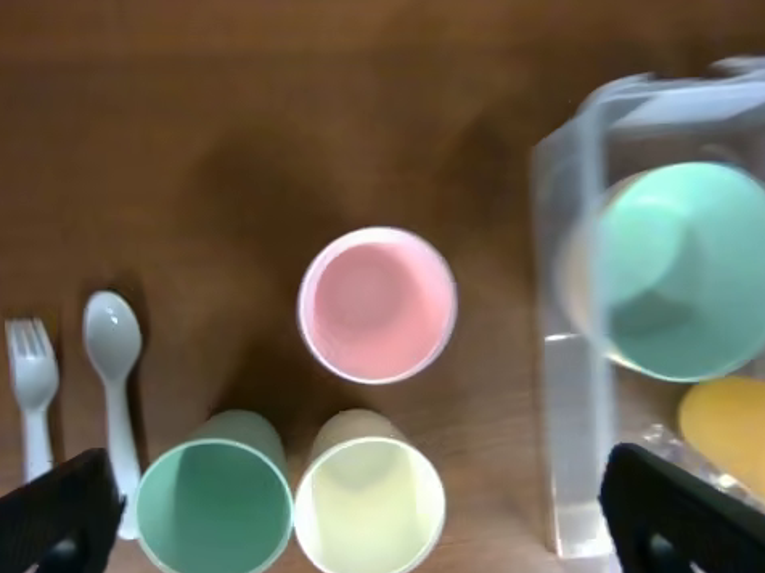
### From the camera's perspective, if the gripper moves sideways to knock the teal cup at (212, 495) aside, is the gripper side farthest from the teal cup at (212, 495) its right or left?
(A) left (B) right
(B) right

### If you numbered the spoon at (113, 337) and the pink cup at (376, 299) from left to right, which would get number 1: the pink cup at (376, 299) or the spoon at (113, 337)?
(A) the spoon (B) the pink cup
(A) the spoon

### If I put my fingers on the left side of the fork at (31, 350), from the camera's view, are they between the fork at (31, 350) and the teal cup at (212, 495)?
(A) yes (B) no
(B) no

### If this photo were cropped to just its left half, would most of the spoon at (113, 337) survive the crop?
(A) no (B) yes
(B) yes

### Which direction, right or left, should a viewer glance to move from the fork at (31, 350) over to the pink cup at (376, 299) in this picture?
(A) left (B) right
(B) right

